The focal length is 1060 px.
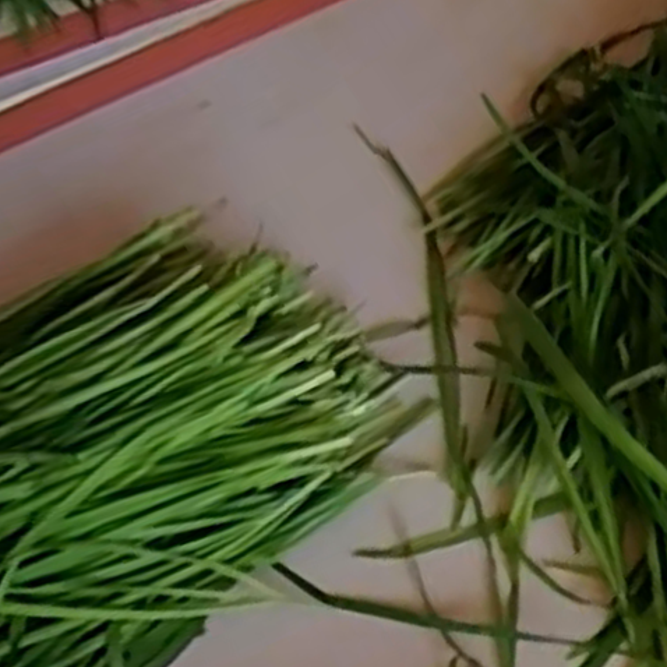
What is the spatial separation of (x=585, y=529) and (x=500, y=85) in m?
0.290

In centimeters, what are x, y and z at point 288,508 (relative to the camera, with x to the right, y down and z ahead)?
(-1.7, 7.0, 42.4)

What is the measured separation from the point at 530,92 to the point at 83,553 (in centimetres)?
35.9

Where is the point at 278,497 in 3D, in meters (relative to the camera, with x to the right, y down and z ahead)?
(-0.021, 0.065, 0.423)

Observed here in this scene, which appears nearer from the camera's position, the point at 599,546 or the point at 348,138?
the point at 599,546

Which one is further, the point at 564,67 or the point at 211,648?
the point at 564,67

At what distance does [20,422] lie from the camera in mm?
400

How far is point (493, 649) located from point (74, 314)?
206mm

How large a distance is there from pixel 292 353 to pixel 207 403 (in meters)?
0.037

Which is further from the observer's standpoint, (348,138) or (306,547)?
(348,138)

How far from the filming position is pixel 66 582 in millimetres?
402

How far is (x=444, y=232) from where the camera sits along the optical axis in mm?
531

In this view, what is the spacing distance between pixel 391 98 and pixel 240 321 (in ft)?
0.791

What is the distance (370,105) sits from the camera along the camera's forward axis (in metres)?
0.601

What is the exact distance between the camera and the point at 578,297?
460mm

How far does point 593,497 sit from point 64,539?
0.208 metres

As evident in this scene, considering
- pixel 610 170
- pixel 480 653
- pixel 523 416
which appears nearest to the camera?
pixel 480 653

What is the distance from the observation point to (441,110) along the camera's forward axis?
604 millimetres

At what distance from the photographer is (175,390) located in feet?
1.326

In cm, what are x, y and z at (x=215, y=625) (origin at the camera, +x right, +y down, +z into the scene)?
(-4.5, 11.4, 41.6)

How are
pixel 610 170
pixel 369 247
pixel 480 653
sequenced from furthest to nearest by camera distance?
pixel 369 247
pixel 610 170
pixel 480 653

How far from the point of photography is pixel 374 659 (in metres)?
0.402

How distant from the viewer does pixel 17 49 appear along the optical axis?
2.137 feet
